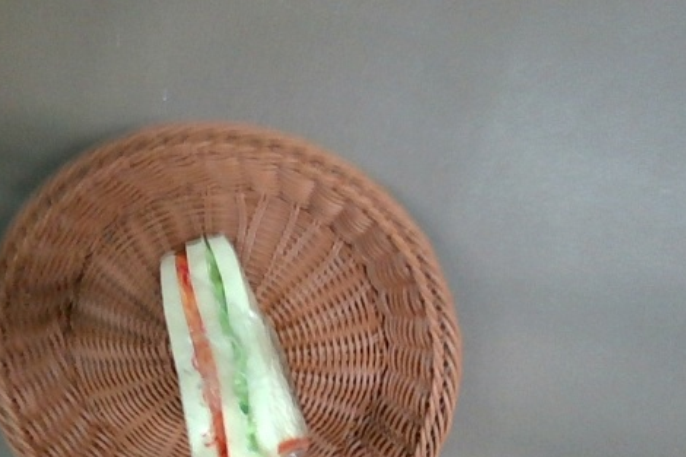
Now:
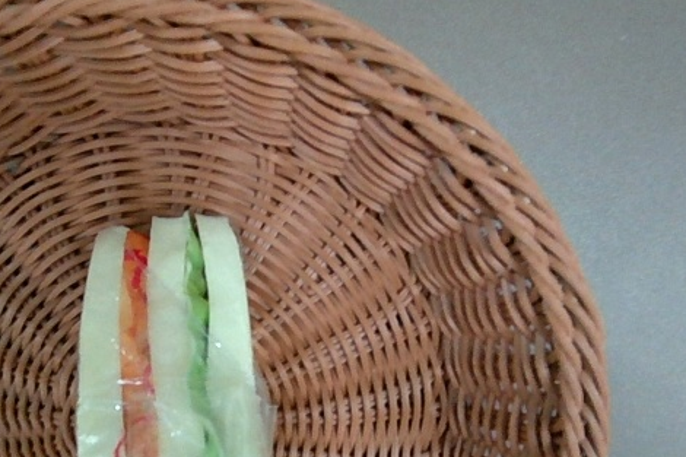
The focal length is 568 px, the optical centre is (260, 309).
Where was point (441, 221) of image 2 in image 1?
[336, 209]
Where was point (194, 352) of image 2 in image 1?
[220, 308]
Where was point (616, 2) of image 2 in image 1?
[405, 58]
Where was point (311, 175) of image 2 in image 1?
[265, 202]
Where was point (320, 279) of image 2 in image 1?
[287, 256]
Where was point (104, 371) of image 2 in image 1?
[179, 325]
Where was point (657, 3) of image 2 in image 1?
[427, 53]
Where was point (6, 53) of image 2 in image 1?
[95, 192]
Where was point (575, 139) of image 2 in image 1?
[407, 138]
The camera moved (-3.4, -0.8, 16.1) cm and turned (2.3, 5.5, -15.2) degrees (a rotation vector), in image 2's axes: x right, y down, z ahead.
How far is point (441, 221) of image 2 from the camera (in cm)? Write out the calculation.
In image 1: (336, 209)
Lens distortion: small
Corrected for the turn = (336, 209) rotated by (-2.3, -5.5, 15.2) degrees = (302, 249)
Shift in x = 302 - 441 = -139 px
Pixels from centre = 302 - 260 = 42 px
Depth = (focal length · move right - pixels from centre · move ahead) / shift = (568 · (-3.4) - 42 · 16.1) / (-139) = (-1931.2 - 676.2) / (-139) = -2607.4 / (-139) = 18.8 cm
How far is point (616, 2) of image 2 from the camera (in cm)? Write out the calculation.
In image 1: (405, 58)
Lens distortion: small
Corrected for the turn = (405, 58) rotated by (-2.3, -5.5, 15.2) degrees = (402, 128)
Shift in x = 402 - 616 = -214 px
Pixels from centre = 402 - 260 = 142 px
Depth = (focal length · move right - pixels from centre · move ahead) / shift = (568 · (-3.4) - 142 · 16.1) / (-214) = (-1931.2 - 2286.2) / (-214) = -4217.4 / (-214) = 19.7 cm
